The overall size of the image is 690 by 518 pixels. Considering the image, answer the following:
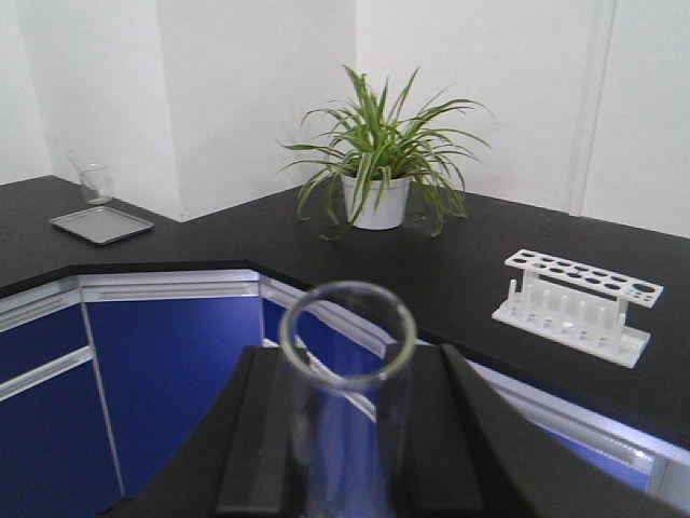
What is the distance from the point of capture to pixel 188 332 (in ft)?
3.937

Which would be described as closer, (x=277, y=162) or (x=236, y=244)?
(x=236, y=244)

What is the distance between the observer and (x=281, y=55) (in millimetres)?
1432

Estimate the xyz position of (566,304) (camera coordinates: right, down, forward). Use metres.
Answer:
(0.359, 0.101, 0.865)

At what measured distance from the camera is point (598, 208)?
1.343 metres

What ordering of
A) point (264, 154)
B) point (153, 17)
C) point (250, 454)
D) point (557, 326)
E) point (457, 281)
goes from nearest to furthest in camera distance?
1. point (250, 454)
2. point (557, 326)
3. point (457, 281)
4. point (153, 17)
5. point (264, 154)

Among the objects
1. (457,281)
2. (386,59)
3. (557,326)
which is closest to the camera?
(557,326)

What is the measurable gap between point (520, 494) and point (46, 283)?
1168 mm

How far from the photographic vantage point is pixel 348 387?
0.085 m

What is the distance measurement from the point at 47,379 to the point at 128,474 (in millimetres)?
366

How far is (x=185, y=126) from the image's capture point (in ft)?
4.105

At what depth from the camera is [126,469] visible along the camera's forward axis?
4.383 ft

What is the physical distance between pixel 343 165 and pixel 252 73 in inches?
14.64

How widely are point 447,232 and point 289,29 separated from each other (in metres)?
0.694

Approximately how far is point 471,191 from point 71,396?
1.151 meters

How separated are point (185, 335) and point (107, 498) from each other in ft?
1.644

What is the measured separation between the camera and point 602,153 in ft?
4.261

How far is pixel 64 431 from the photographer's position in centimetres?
119.5

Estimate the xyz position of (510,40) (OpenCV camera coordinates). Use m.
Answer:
(0.422, -0.512, 1.358)

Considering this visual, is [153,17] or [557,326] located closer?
[557,326]

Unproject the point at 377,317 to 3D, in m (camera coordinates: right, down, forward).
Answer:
(0.007, 0.015, 0.107)

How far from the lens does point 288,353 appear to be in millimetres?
95

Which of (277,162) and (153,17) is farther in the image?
(277,162)
